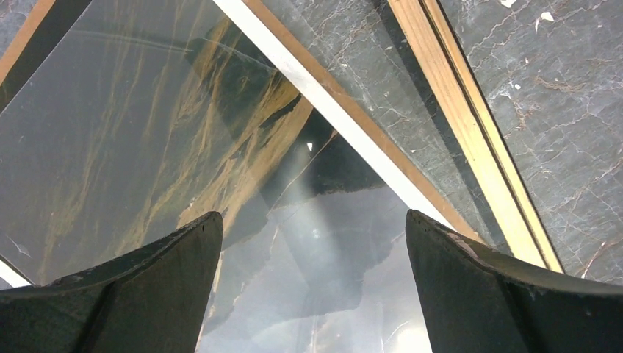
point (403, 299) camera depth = 245 millimetres
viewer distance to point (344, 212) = 232 millimetres
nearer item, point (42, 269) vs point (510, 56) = point (510, 56)
